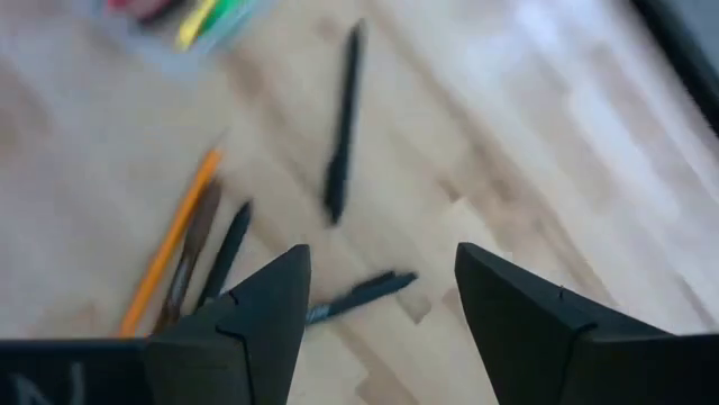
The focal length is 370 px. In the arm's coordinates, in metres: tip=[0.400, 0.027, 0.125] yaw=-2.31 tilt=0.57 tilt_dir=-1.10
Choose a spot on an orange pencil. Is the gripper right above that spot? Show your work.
Orange pencil: at (210, 162)
Spot straight below the gripper: (327, 264)
Error right in the image ≈ -0.074 m
Error up in the image ≈ 0.060 m
Image right, in the arm's axes = (cos(yaw), sin(yaw)) = (cos(-2.31), sin(-2.31)) = (-0.674, -0.739)
Image up, in the arm's axes = (-sin(yaw), cos(yaw)) = (0.739, -0.674)
Move = error right · image right + error up · image up = -0.074 · (-0.674, -0.739) + 0.060 · (0.739, -0.674) = (0.094, 0.014) m
Target = tip + move = (0.400, 0.027) + (0.094, 0.014) = (0.494, 0.041) m
Length of the move = √(0.094² + 0.014²) = 0.095 m
Lined up (within 0.02 m)? 0.095 ≥ 0.02, so no
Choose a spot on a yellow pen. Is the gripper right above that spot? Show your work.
Yellow pen: at (191, 27)
Spot straight below the gripper: (327, 264)
Error right in the image ≈ -0.091 m
Error up in the image ≈ 0.144 m
Image right, in the arm's axes = (cos(yaw), sin(yaw)) = (cos(-2.31), sin(-2.31)) = (-0.674, -0.739)
Image up, in the arm's axes = (-sin(yaw), cos(yaw)) = (0.739, -0.674)
Move = error right · image right + error up · image up = -0.091 · (-0.674, -0.739) + 0.144 · (0.739, -0.674) = (0.168, -0.030) m
Target = tip + move = (0.400, 0.027) + (0.168, -0.030) = (0.568, -0.003) m
Length of the move = √(0.168² + (-0.030)²) = 0.171 m
Lined up (within 0.02 m)? 0.171 ≥ 0.02, so no
